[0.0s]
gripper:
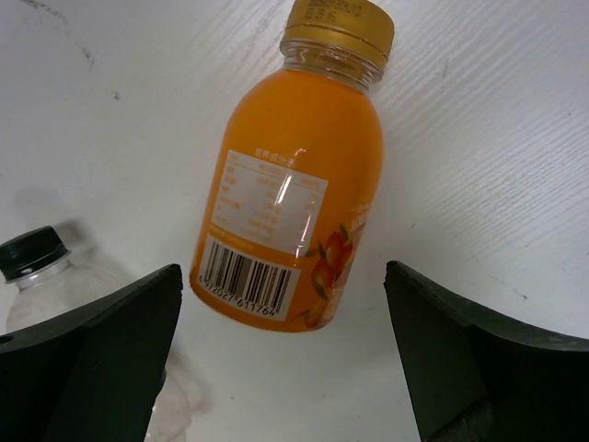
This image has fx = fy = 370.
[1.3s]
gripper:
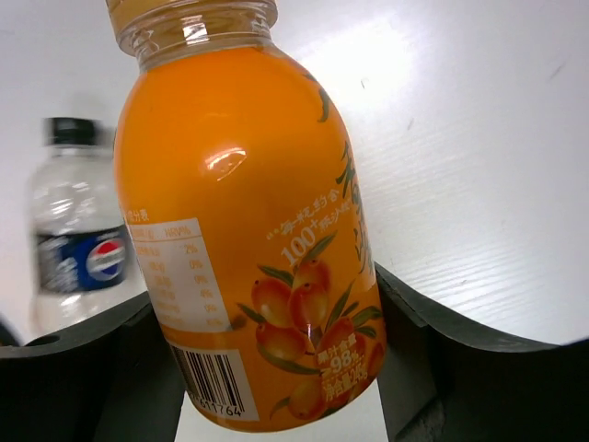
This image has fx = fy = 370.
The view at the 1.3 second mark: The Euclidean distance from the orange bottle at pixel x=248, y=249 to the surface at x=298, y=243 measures 1.1 centimetres.
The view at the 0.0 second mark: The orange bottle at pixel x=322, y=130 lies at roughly 12.2 centimetres from the camera.
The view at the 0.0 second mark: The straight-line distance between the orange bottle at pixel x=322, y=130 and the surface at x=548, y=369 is 9.2 centimetres.
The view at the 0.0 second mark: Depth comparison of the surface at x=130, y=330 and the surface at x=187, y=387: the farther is the surface at x=187, y=387.
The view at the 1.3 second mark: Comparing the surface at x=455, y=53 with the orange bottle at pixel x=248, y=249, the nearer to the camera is the orange bottle at pixel x=248, y=249.
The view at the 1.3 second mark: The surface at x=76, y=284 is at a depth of 23.2 centimetres.
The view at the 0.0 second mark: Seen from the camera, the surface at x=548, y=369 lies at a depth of 5.2 centimetres.
